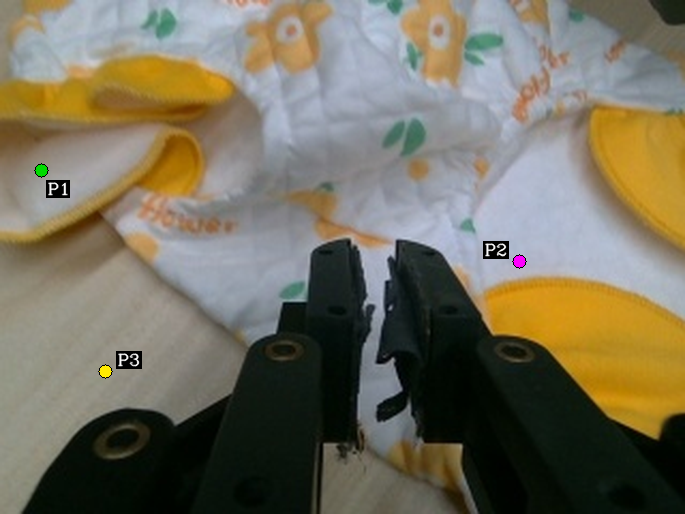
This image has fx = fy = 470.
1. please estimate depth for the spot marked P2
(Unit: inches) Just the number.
5.9
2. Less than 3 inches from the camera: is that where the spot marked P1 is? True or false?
false
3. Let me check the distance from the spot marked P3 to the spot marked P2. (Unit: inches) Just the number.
5.1
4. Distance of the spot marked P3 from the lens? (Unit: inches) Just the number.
5.1
